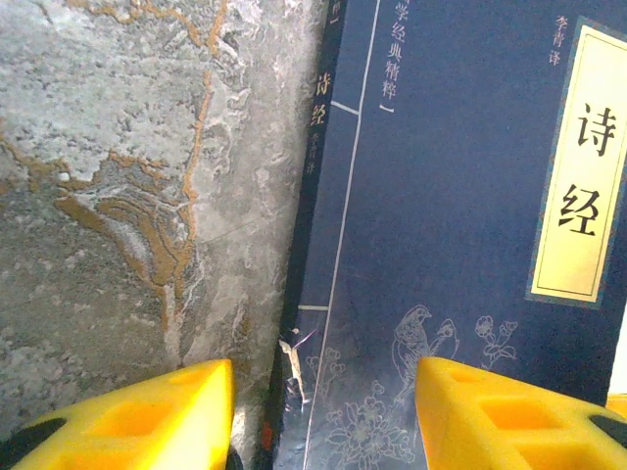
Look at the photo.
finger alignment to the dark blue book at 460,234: right by 4 cm, up by 2 cm
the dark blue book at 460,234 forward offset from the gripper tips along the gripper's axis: 4 cm
